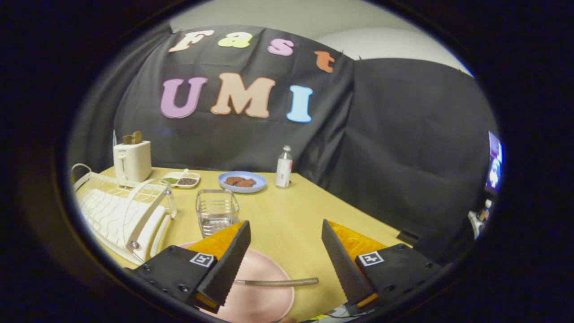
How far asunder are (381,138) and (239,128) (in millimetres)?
971

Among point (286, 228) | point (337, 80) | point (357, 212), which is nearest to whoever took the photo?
point (286, 228)

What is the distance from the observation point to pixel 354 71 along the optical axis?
102.3cm

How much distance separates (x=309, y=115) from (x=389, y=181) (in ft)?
2.53

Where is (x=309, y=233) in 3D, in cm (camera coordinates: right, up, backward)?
(4.6, -18.0, -31.2)

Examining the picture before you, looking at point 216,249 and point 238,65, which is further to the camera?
point 238,65

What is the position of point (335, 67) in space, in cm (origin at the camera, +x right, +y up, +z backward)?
(41.0, 103.7, -97.2)

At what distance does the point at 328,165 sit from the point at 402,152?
58.5 cm

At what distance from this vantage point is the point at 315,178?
1091 mm

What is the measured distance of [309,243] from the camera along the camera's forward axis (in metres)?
0.28

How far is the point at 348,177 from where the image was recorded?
1.09m

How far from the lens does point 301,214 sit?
1.348ft

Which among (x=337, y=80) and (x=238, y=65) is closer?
(x=238, y=65)

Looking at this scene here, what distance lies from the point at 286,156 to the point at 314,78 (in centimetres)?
83.9

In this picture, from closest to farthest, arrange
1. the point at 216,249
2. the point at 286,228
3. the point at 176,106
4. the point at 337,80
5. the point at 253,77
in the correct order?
1. the point at 216,249
2. the point at 286,228
3. the point at 176,106
4. the point at 253,77
5. the point at 337,80

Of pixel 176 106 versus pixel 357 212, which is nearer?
pixel 357 212

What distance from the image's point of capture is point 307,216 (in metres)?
0.40

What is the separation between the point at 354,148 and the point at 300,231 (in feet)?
3.09

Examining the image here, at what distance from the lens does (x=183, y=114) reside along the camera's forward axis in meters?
0.67

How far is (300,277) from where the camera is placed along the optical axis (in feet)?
0.57

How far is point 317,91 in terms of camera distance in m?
0.97

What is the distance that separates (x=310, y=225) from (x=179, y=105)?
1003 millimetres

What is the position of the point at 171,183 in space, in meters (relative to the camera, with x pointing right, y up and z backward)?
(-0.455, -0.071, -0.425)
